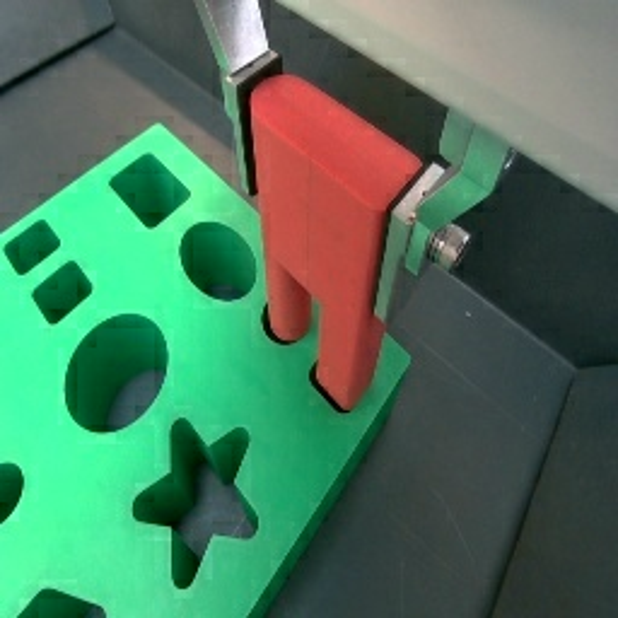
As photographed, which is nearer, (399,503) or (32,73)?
(399,503)

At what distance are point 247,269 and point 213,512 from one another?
0.113 metres

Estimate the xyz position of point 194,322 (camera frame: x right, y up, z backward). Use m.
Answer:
(-0.059, -0.006, -0.208)

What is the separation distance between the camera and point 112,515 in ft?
0.537

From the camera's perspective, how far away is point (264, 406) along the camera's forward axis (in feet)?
0.613

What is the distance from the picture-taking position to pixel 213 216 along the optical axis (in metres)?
0.243

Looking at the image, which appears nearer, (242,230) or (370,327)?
(370,327)

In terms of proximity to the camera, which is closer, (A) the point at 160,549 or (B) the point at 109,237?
(A) the point at 160,549

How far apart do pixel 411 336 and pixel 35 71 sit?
438 mm

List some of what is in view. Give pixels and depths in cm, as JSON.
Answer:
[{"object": "green board", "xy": [290, 459], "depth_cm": 17.6}]

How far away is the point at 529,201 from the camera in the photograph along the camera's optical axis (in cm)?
23.1

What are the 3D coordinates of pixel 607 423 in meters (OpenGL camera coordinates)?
(0.172, -0.049, -0.210)

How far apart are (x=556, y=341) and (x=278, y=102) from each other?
234 mm

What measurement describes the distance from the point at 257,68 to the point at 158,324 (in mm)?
121

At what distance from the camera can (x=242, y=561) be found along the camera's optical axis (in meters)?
0.157

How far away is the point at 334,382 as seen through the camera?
0.571ft

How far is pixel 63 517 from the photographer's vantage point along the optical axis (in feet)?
0.534

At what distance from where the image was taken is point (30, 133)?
35.3 centimetres
